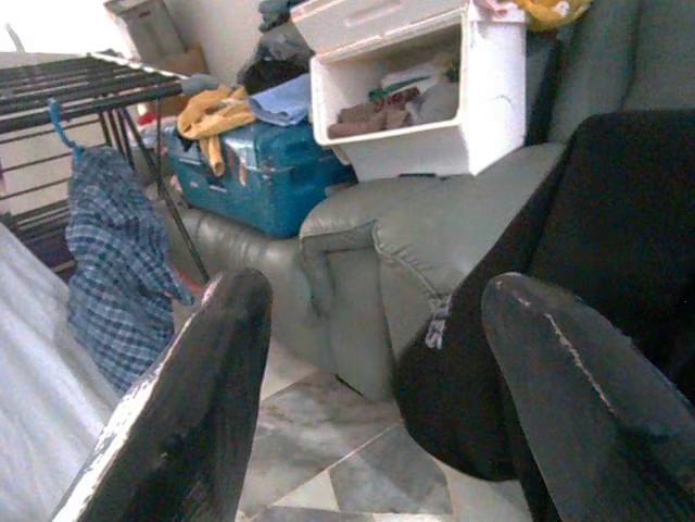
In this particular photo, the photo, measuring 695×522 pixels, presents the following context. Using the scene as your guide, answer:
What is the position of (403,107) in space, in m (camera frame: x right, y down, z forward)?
(0.102, -0.299, 0.862)

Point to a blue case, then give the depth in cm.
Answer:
(256,158), 93.1 cm

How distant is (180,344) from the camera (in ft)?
0.226

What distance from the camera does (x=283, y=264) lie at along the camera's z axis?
0.968 metres

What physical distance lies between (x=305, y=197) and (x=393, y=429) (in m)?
0.562

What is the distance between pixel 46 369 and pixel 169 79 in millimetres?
546

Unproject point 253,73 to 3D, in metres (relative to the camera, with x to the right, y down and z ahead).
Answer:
(-0.264, -0.504, 1.188)

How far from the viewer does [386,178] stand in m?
0.916

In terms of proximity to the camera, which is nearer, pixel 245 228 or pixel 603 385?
pixel 603 385

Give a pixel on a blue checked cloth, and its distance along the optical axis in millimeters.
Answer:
(114, 261), 616 millimeters

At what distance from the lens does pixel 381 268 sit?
0.756 meters

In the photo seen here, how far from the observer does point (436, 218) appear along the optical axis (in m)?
0.703

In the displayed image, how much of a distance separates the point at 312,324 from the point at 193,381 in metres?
0.954

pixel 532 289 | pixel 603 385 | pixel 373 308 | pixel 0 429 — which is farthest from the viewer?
pixel 373 308

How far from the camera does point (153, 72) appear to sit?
86.8cm

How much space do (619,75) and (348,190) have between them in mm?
605

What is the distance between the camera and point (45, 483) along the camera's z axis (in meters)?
0.632

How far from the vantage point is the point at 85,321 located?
0.595 meters

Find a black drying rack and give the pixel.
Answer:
[87,87]

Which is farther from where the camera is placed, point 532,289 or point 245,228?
point 245,228
